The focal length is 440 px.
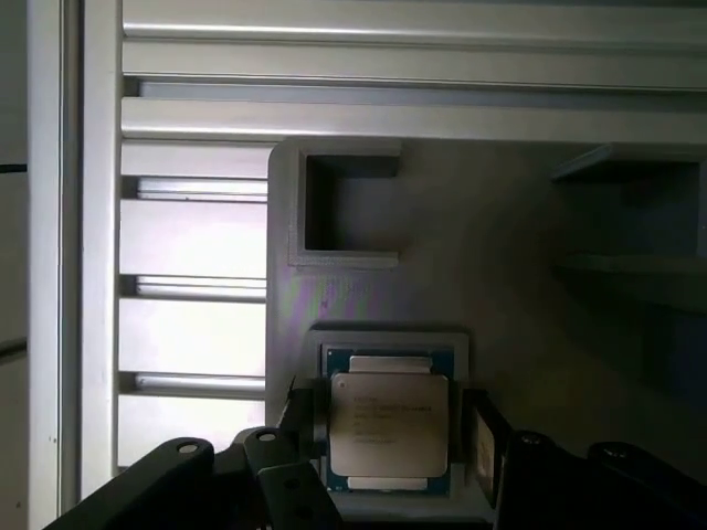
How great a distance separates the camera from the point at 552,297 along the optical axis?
0.166 m

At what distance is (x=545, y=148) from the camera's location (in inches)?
6.52

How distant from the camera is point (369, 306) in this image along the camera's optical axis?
6.54 inches

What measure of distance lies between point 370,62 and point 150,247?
0.373 ft

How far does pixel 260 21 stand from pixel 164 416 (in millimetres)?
163

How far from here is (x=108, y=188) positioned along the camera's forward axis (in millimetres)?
173

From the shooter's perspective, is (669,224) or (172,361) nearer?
(669,224)

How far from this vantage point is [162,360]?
0.176 metres

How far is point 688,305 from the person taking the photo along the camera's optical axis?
0.165 metres

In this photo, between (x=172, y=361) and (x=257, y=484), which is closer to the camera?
(x=257, y=484)

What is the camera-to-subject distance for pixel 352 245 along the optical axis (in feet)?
0.544

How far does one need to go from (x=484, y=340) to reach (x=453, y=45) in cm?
11.5

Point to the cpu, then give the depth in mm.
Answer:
(389, 425), 158 mm

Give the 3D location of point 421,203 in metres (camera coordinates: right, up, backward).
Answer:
(0.025, 0.025, -0.165)

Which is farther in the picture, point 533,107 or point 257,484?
point 533,107

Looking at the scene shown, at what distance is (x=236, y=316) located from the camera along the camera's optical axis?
175mm

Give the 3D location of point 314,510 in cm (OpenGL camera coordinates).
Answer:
(-0.7, -4.2, -7.6)

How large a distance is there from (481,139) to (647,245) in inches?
2.75
